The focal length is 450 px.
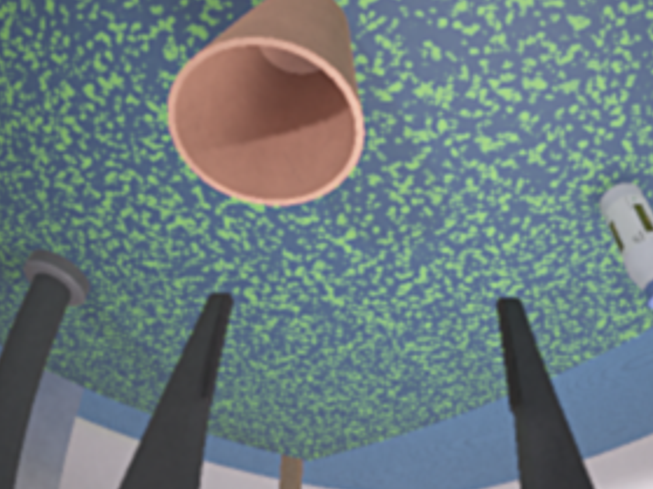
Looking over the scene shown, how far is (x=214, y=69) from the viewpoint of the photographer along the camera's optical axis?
21.7cm

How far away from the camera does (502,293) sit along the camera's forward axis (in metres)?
0.460

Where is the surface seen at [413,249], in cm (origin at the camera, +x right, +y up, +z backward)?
(8.0, -0.5, -41.3)

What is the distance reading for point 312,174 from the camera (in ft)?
0.740

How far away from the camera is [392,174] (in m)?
0.347

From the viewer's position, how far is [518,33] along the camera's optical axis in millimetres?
246

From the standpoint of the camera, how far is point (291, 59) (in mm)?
276

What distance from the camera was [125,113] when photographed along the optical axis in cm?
32.3

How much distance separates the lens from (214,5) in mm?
254

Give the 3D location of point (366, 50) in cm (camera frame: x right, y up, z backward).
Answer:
(2.3, 12.4, -27.0)

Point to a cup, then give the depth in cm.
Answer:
(272, 101), 26.3 cm

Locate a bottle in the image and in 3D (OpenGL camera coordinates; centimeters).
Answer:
(642, 244), at (24.2, -0.5, -28.8)
